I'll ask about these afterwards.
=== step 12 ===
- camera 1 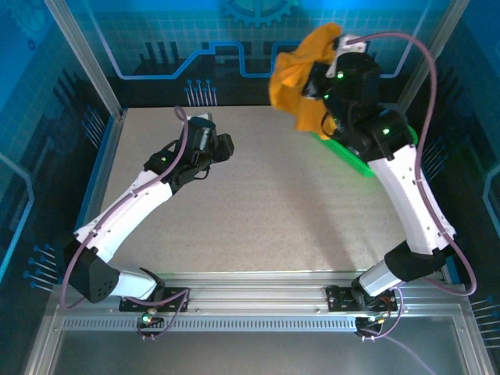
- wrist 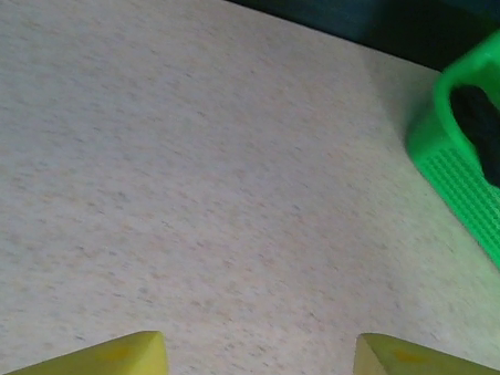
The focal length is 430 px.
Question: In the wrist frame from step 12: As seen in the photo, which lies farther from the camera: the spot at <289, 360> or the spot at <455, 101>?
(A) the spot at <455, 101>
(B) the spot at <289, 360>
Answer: (A)

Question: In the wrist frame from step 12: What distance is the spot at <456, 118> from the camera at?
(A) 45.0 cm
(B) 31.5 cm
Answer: (A)

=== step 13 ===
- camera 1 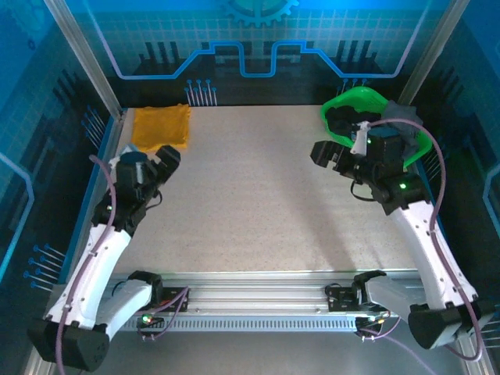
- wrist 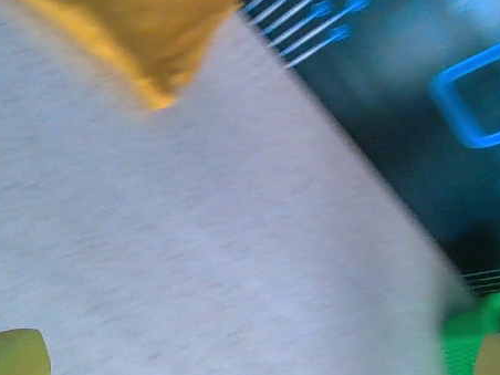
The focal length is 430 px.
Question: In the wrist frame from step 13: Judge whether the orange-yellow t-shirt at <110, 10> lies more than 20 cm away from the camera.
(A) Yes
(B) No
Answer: (A)

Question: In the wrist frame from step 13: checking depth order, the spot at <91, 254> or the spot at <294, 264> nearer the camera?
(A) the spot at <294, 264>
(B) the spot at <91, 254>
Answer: (B)

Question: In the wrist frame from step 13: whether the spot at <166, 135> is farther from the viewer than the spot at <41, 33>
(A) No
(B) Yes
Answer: (B)

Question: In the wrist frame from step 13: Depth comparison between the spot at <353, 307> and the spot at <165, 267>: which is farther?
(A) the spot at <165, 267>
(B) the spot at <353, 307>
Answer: (B)

